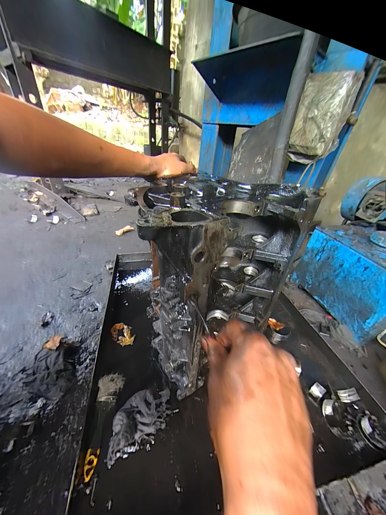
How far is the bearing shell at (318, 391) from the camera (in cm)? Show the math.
Endpoints: (323, 386), (310, 398)
True size ≈ 4.7 cm
Size in pixels = √((323 − 310)² + (398 − 386)²) = 18 px
Focal length ≈ 190 px
Distance from the camera = focal length × true size ÷ size in pixels = 190 × 4.7 ÷ 18 = 49.6 cm
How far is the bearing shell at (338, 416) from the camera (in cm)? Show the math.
Endpoints: (330, 398), (344, 439)
True size ≈ 10.5 cm
Size in pixels = √((344 − 330)² + (439 − 398)²) = 43 px
Distance from the camera = focal length × true size ÷ size in pixels = 190 × 10.5 ÷ 43 = 46.4 cm
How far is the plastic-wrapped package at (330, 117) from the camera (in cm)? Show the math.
Endpoints: (338, 71), (304, 164)
True size ≈ 41.5 cm
Size in pixels = √((338 − 304)² + (164 − 71)²) = 99 px
Distance from the camera = focal length × true size ÷ size in pixels = 190 × 41.5 ÷ 99 = 79.6 cm
